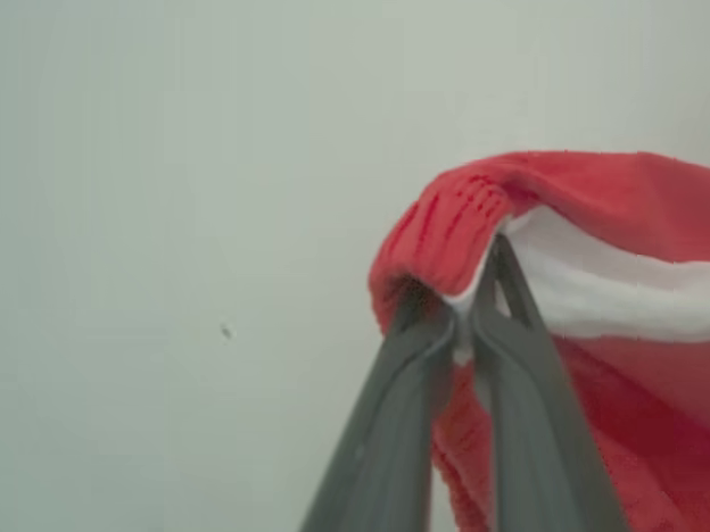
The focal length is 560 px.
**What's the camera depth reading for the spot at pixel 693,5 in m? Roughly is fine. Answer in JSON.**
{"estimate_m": 0.49}

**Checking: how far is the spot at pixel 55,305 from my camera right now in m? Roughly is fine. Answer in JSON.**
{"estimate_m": 0.37}

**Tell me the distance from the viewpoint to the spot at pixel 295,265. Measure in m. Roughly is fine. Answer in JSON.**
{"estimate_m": 0.42}

